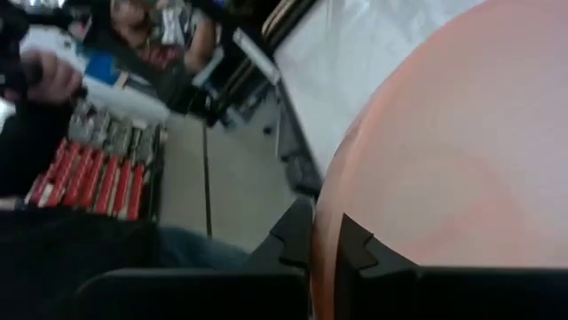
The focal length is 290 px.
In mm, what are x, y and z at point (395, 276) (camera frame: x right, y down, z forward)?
(16, 17, 43)

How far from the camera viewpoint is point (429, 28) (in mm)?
402

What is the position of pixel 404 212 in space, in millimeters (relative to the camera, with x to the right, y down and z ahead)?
(49, 21, 118)

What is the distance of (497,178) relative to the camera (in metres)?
0.13

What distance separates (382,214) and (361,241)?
0.05m

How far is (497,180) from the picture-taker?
12.9cm

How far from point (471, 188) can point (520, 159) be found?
26 millimetres

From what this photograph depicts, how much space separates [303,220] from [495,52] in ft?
0.32

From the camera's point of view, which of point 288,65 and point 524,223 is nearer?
point 524,223

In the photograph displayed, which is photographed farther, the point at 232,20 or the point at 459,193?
the point at 232,20

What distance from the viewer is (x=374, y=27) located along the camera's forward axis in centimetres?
50.1

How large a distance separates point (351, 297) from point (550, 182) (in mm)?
127

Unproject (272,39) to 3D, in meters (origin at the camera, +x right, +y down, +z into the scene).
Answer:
(-0.038, -0.320, 0.753)

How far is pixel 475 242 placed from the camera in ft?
0.41

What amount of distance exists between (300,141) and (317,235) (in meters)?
0.46

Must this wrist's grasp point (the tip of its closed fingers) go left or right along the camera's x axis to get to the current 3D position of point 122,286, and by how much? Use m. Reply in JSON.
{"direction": "left", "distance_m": 0.029}

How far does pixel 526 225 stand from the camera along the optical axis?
13.0 centimetres

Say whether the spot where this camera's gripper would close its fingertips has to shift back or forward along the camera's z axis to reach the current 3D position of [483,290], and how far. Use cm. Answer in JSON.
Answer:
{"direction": "back", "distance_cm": 7.6}

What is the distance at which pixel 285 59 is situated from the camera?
717 mm

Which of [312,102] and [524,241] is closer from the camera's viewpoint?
[524,241]

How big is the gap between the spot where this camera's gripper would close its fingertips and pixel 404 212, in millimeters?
39

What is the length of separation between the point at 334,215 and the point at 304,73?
1.882ft

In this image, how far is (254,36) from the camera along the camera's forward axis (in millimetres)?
690

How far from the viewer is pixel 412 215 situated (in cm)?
11.9

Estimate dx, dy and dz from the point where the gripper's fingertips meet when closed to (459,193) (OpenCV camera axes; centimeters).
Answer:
(6.5, -0.4, 1.5)
